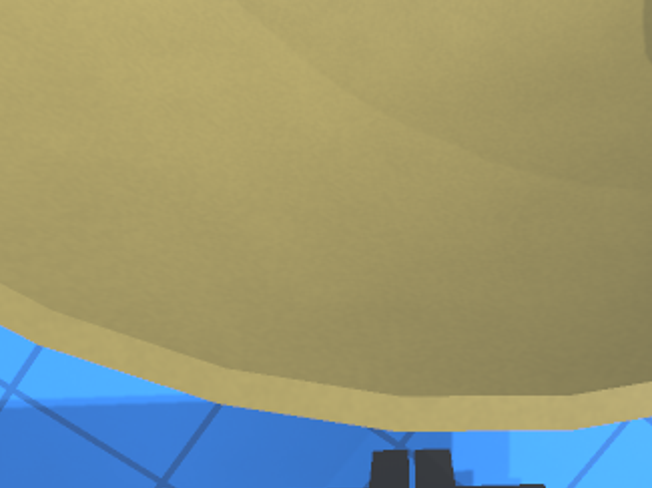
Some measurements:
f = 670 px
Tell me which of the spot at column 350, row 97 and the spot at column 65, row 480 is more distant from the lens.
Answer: spot at column 65, row 480
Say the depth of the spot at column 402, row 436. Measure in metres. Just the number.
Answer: 0.119
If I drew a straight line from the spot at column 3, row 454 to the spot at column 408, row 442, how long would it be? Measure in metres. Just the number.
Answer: 0.072
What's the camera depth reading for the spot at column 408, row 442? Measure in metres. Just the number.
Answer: 0.119
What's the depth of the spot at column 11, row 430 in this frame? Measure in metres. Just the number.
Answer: 0.125
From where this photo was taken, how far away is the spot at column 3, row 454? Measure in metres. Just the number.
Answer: 0.126
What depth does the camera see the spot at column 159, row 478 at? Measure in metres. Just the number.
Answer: 0.124
